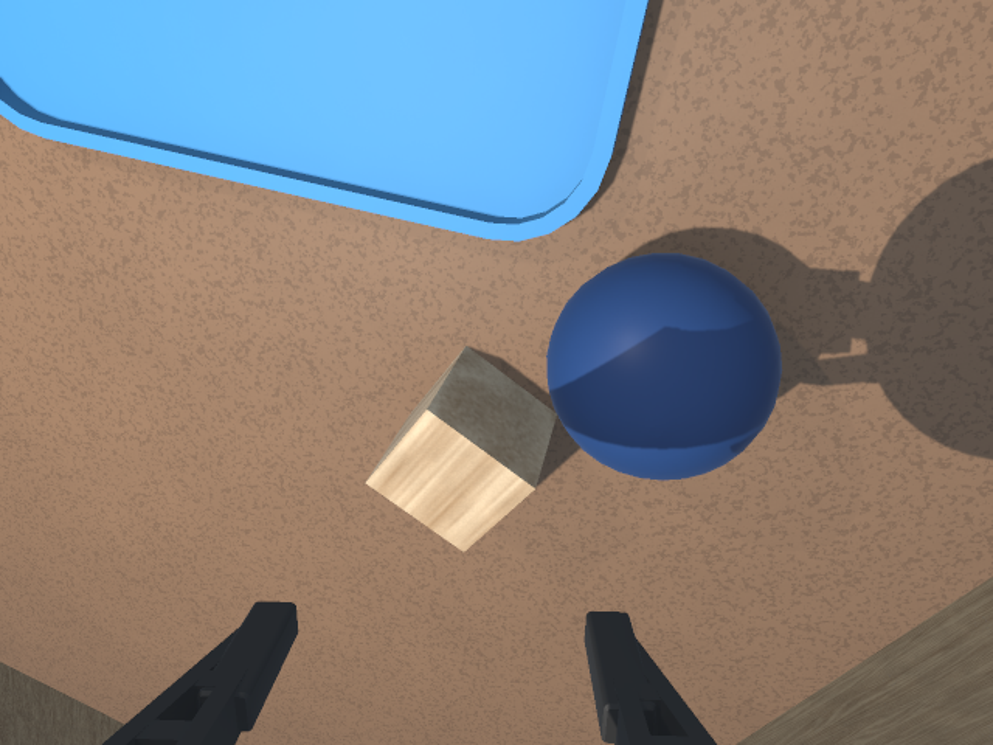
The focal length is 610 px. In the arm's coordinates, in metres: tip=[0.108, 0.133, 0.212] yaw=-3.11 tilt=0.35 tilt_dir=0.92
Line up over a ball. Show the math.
Ball: pixel (664, 367)
Spot straight below the gripper: (555, 320)
Offset right in the picture ≈ 0.036 m
Offset up in the picture ≈ 0.023 m (measured parallel to the ground, though from here the point appears below the landing spot)
Picture right, in the arm's axes = (cos(yaw), sin(yaw)) = (cos(-3.11), sin(-3.11)) = (-1.000, -0.032)
Picture up, in the arm's axes = (-sin(yaw), cos(yaw)) = (0.032, -1.000)
Move = offset right * picture right + offset up * picture up = 0.036 * (-1.000, -0.032) + 0.023 * (0.032, -1.000) = (-0.035, -0.024) m
Goal = tip + move = (0.108, 0.133) + (-0.035, -0.024) = (0.073, 0.109) m
Distance to move = sqrt((-0.035)^2 + (-0.024)^2) = 0.042 m
Lined up already (within 0.02 m)? 0.042 >= 0.02, so no
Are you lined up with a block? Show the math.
Block: pixel (466, 452)
Spot straight below the gripper: (555, 320)
Offset right in the picture ≈ -0.021 m
Offset up in the picture ≈ -0.029 m
Picture right, in the arm's axes = (cos(yaw), sin(yaw)) = (cos(-3.11), sin(-3.11)) = (-1.000, -0.032)
Picture up, in the arm's axes = (-sin(yaw), cos(yaw)) = (0.032, -1.000)
Move = offset right * picture right + offset up * picture up = -0.021 * (-1.000, -0.032) + (-0.029) * (0.032, -1.000) = (0.020, 0.030) m
Goal = tip + move = (0.108, 0.133) + (0.020, 0.030) = (0.128, 0.163) m
Distance to move = sqrt(0.020^2 + 0.030^2) = 0.036 m
Lined up (within 0.02 m)? 0.036 >= 0.02, so no
